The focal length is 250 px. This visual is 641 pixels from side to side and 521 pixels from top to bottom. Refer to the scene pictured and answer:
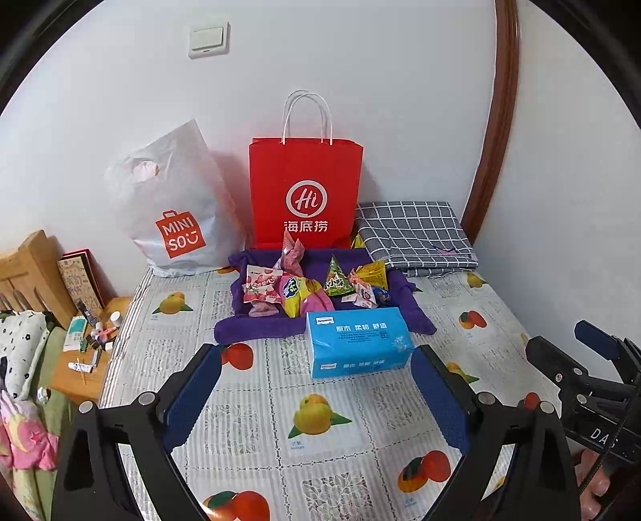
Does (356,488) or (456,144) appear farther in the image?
(456,144)

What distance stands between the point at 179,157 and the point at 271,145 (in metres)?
0.169

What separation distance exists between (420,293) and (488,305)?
0.635 ft

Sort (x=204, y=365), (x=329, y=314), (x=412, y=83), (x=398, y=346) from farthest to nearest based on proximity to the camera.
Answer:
(x=412, y=83), (x=329, y=314), (x=398, y=346), (x=204, y=365)

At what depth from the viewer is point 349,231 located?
0.559m

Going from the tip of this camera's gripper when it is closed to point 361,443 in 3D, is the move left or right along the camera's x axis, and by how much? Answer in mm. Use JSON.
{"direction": "right", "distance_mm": 60}

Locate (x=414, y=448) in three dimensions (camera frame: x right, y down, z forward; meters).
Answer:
(0.134, 0.231, 0.259)

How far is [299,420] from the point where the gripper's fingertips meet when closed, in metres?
0.226

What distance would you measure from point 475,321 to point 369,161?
46.1cm

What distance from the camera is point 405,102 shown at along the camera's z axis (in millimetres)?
467

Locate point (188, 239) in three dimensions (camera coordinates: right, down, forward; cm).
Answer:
(-26.0, -7.9, 45.0)

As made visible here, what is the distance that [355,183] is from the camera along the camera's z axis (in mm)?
486

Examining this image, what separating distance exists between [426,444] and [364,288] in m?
0.291

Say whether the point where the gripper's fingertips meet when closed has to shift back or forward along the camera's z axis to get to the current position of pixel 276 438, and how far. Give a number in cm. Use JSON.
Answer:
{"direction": "forward", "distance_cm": 13.8}

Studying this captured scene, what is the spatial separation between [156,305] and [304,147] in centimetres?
42.8

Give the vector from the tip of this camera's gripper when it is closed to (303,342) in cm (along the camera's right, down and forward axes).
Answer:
(-2.2, 7.1, 26.8)

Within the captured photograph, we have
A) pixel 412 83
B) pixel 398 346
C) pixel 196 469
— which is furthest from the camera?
pixel 412 83

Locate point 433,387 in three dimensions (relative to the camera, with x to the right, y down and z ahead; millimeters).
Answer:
(47, 43, 83)

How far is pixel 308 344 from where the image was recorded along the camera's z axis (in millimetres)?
376

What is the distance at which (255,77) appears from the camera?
1.248 feet

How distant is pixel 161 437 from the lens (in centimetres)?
5.1

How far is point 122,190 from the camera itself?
0.343 meters

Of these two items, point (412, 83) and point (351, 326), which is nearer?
point (351, 326)

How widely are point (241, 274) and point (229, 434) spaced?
299 mm

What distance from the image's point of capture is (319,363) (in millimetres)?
323

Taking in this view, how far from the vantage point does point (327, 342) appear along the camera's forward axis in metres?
0.333

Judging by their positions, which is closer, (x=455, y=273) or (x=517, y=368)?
(x=517, y=368)
